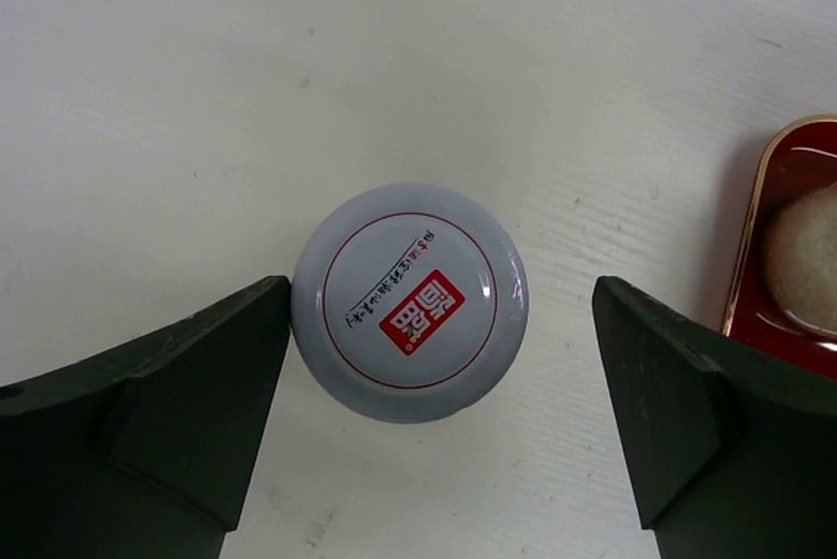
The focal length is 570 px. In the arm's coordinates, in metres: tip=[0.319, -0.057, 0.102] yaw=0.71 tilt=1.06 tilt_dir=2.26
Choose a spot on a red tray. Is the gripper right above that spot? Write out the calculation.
Red tray: pixel (823, 151)
Where the gripper would land: (440, 290)
Offset right in the picture ≈ 0.163 m
Offset up in the picture ≈ 0.064 m
Picture right, in the arm's axes = (cos(yaw), sin(yaw)) = (cos(0.71), sin(0.71)) = (0.758, 0.652)
Picture up, in the arm's axes = (-sin(yaw), cos(yaw)) = (-0.652, 0.758)
Move = offset right · picture right + offset up · picture up = 0.163 · (0.758, 0.652) + 0.064 · (-0.652, 0.758) = (0.082, 0.155) m
New position = tip + move = (0.319, -0.057) + (0.082, 0.155) = (0.401, 0.098) m
Length of the move = √(0.082² + 0.155²) = 0.175 m
Lined up (within 0.02 m)? 0.175 ≥ 0.02, so no
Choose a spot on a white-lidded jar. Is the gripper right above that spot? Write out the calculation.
White-lidded jar: pixel (408, 298)
Where the gripper would land: (440, 290)
Offset right in the picture ≈ -0.009 m
Offset up in the picture ≈ -0.003 m
Picture right, in the arm's axes = (cos(yaw), sin(yaw)) = (cos(0.71), sin(0.71)) = (0.758, 0.652)
Picture up, in the arm's axes = (-sin(yaw), cos(yaw)) = (-0.652, 0.758)
Move = offset right · picture right + offset up · picture up = -0.009 · (0.758, 0.652) + (-0.003) · (-0.652, 0.758) = (-0.005, -0.008) m
New position = tip + move = (0.319, -0.057) + (-0.005, -0.008) = (0.314, -0.065) m
Length of the move = √((-0.005)² + (-0.008)²) = 0.009 m
Lined up (within 0.02 m)? 0.009 < 0.02, so yes
